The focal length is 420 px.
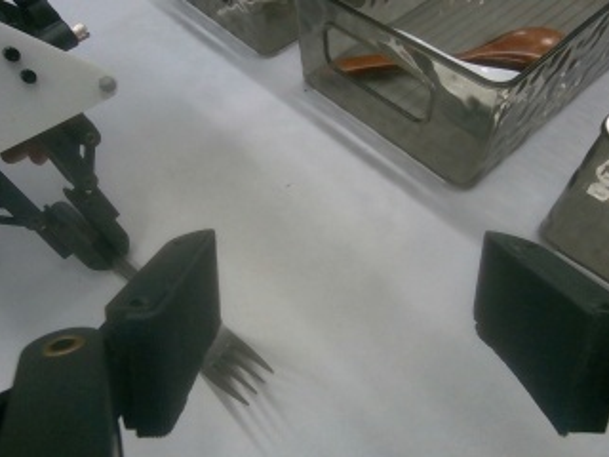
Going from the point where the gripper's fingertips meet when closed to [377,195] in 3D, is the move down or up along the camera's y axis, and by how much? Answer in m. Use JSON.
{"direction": "up", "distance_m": 0.027}

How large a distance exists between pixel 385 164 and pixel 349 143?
0.029 m

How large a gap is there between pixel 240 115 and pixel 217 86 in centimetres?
3.9

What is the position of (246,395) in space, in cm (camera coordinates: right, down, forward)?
(-2.7, 7.8, 19.4)

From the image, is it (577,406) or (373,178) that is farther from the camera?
(373,178)

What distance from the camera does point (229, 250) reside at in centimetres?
23.7

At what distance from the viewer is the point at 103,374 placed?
0.191 ft

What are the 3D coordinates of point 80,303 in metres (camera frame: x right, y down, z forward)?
(-0.123, 0.041, 0.228)

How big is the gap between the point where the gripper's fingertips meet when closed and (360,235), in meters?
0.124

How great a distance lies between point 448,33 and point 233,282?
25.5 cm

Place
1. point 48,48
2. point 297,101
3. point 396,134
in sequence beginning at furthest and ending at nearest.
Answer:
1. point 297,101
2. point 396,134
3. point 48,48

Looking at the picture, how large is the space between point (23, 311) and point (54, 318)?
0.066 feet

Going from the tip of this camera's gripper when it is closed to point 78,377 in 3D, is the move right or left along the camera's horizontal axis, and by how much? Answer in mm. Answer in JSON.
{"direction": "left", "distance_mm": 42}

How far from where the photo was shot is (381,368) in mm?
195

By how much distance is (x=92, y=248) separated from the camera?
22.1 centimetres

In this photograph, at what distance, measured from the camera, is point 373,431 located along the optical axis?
18.1 centimetres

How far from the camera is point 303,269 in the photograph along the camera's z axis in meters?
0.226

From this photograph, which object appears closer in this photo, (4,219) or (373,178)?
(4,219)

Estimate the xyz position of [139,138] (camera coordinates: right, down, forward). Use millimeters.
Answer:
(-117, -64, 294)

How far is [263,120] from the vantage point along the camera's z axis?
292mm

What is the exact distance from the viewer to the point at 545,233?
216mm

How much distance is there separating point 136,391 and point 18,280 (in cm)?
22.0

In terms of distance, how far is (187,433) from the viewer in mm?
188

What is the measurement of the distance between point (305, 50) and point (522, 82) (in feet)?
0.480

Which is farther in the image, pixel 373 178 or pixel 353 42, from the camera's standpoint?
pixel 353 42

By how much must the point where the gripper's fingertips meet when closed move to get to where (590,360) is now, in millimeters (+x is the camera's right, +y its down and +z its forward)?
(37, 15, -45)

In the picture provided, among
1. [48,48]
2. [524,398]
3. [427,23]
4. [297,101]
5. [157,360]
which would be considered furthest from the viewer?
[427,23]
